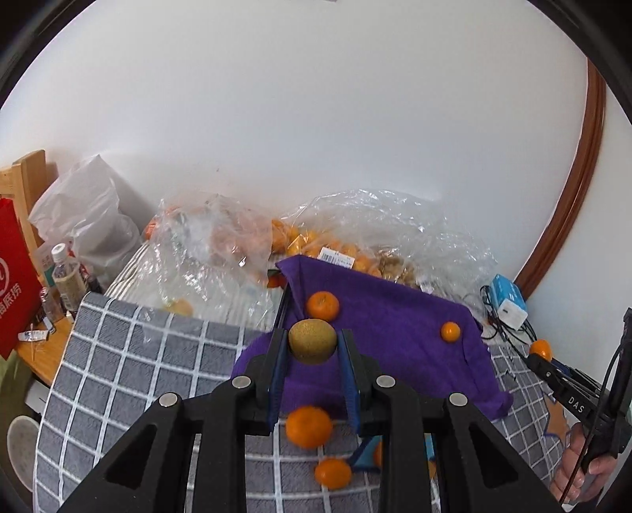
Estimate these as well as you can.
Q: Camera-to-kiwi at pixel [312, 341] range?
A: 10.9 cm.
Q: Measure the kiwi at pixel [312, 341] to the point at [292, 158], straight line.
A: 37.7 cm.
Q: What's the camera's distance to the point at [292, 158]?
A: 40.0 cm.
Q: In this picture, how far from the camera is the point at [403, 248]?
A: 43.5 cm.
